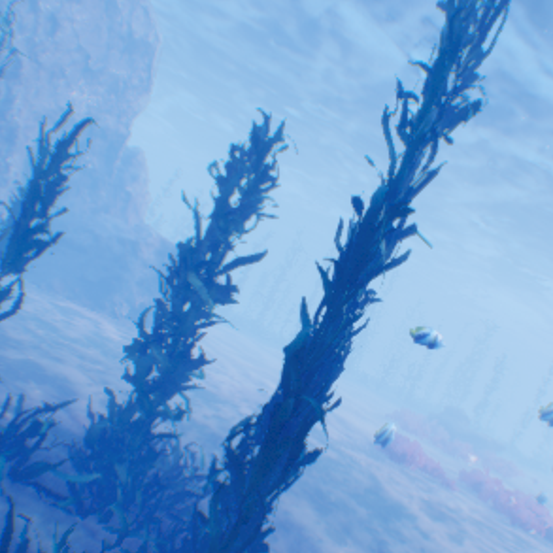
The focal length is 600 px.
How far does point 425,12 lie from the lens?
18735mm

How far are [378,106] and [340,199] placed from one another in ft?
76.9

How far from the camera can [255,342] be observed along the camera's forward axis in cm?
3578

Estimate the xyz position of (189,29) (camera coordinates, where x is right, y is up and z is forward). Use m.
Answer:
(-3.85, 11.64, 30.83)

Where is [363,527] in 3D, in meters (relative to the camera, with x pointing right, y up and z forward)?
(1.75, -4.99, 11.42)

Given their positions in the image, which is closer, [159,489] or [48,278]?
[159,489]

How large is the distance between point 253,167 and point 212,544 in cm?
514

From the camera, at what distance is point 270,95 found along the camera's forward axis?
1343 inches

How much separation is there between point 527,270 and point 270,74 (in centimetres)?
2411

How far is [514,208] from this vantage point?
103ft

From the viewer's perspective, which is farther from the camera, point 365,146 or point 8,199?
point 365,146

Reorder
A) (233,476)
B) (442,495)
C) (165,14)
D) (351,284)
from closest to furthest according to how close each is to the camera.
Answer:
(351,284) → (233,476) → (442,495) → (165,14)

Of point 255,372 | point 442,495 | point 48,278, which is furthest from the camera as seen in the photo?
point 255,372

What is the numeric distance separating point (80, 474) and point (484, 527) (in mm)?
10255

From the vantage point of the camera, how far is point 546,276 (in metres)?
41.7

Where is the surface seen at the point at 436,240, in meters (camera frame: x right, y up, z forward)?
(13.28, 2.76, 48.16)

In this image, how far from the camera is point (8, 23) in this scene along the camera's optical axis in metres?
11.7

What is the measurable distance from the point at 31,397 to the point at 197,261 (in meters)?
3.79

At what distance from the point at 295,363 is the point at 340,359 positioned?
53.5 inches

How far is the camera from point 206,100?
138ft

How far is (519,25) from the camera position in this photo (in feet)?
55.1

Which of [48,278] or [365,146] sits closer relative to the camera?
[48,278]

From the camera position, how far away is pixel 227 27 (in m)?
28.1
